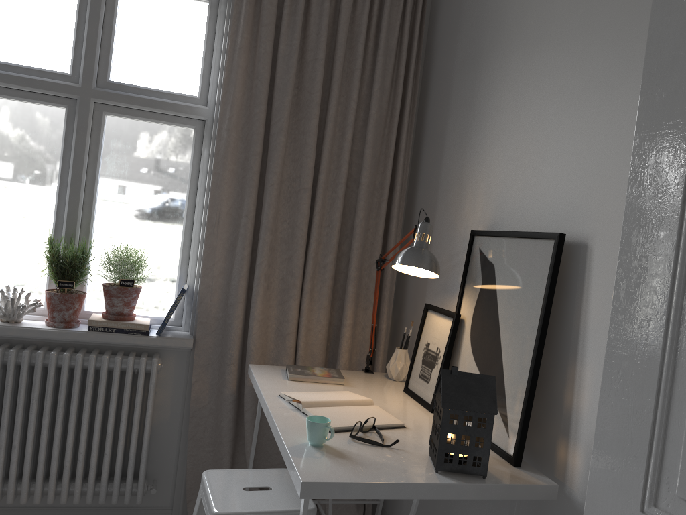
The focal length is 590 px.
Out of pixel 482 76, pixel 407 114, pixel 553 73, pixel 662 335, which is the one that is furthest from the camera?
pixel 407 114

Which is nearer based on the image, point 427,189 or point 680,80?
point 680,80

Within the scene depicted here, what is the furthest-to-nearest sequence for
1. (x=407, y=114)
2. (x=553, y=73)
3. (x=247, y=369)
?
(x=407, y=114)
(x=247, y=369)
(x=553, y=73)

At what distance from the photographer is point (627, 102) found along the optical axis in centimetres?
142

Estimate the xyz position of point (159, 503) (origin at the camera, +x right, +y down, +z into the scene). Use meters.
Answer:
(-0.79, 1.07, 2.55)

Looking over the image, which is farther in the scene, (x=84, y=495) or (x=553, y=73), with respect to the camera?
(x=84, y=495)

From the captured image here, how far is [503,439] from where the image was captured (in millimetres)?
1614

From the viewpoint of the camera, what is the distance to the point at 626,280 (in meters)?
1.14

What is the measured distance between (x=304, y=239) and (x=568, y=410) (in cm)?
132

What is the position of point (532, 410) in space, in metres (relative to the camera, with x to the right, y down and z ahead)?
(0.52, 0.43, 1.64)

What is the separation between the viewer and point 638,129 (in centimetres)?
115

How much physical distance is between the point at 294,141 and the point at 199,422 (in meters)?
1.25

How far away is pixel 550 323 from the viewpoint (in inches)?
63.4

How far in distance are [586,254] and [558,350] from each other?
265 millimetres

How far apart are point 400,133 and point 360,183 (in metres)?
0.30

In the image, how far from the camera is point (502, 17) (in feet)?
6.79

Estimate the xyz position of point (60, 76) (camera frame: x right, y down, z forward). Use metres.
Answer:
(-1.16, -0.74, 2.45)

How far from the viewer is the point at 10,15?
2.41 metres

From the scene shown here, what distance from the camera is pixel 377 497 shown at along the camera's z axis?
1.32 meters

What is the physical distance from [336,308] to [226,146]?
33.0 inches

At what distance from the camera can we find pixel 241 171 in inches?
97.3

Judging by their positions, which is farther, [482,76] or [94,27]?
[94,27]

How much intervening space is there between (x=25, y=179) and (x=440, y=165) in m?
1.71
